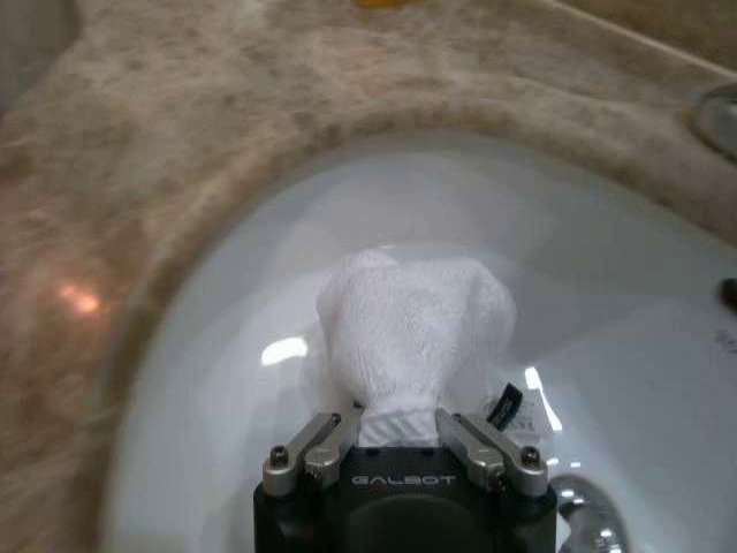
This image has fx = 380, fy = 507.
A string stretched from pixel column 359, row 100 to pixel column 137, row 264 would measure seventeen centimetres.
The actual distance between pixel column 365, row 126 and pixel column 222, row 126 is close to eleven centimetres.
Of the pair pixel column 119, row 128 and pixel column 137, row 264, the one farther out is pixel column 119, row 128.
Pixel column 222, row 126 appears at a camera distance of twenty-seven centimetres.
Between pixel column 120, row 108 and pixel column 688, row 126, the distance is forty-two centimetres.
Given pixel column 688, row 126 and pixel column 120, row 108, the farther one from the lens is pixel column 120, row 108.
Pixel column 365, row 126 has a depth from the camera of twenty-eight centimetres.
